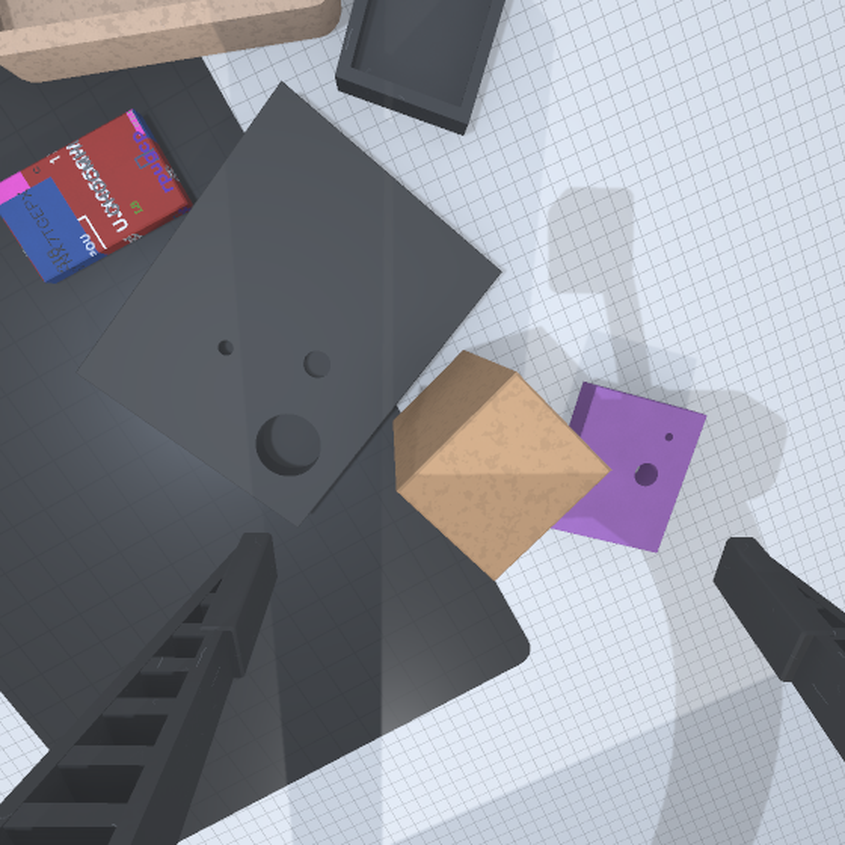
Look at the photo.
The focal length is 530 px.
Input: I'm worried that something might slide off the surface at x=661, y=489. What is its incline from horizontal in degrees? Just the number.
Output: 1
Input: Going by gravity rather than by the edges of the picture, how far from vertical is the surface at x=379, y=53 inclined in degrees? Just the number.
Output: 90
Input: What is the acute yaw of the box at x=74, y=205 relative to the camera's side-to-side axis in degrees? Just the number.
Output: 27
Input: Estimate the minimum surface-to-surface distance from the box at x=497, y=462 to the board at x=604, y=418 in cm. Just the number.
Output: 3
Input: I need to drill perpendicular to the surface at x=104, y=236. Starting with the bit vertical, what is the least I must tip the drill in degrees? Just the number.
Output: 1
